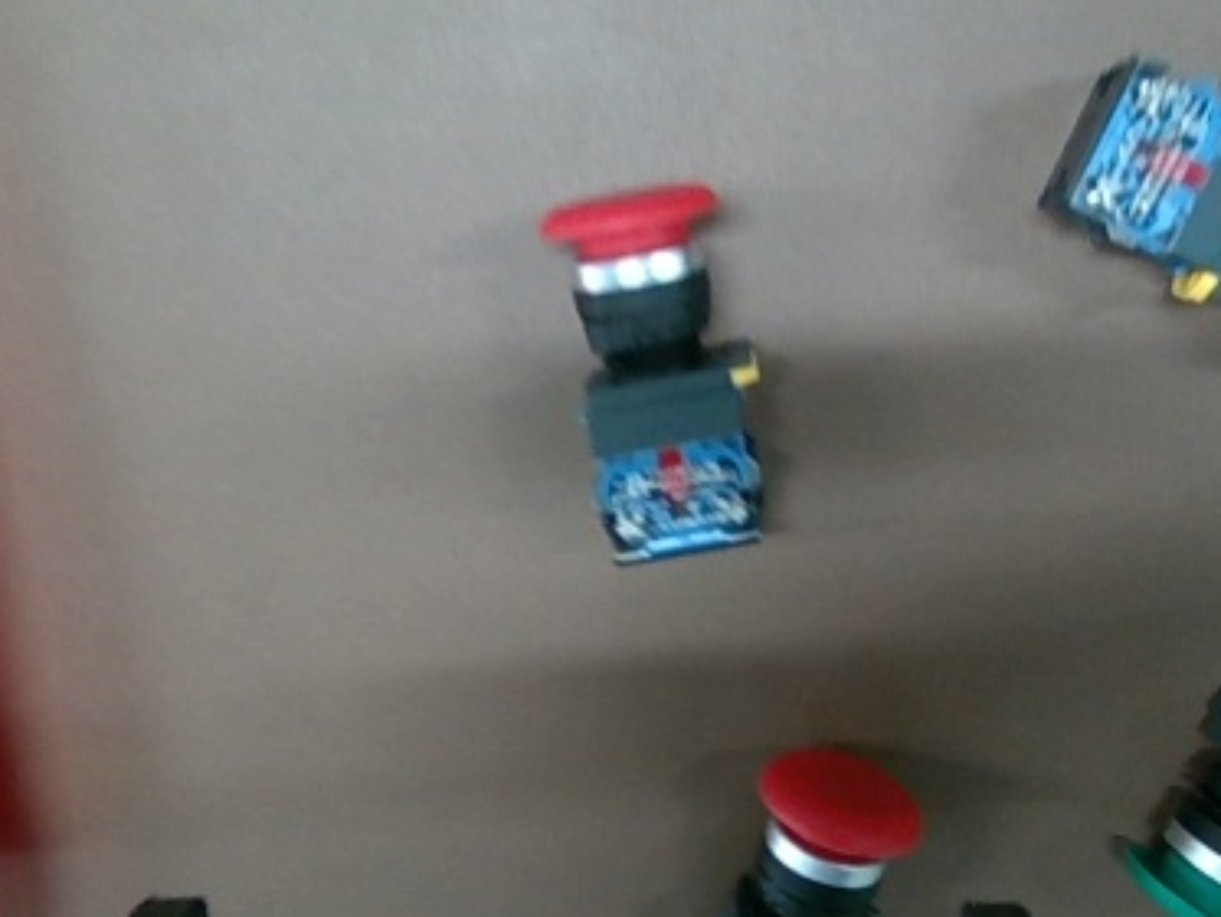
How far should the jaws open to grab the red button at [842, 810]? It measures about 38 mm.
